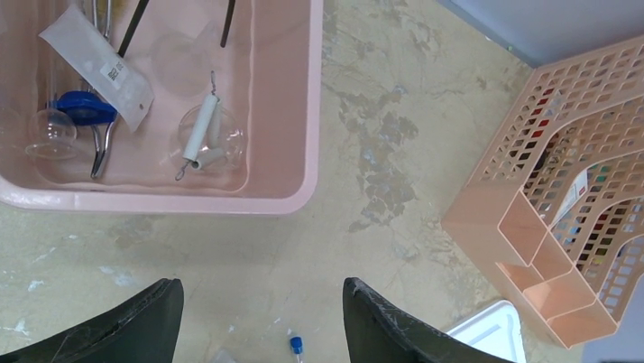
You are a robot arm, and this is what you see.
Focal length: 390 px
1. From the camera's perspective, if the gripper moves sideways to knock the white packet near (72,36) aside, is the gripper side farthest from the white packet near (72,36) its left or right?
right
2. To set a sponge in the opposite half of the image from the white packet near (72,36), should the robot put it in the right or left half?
right
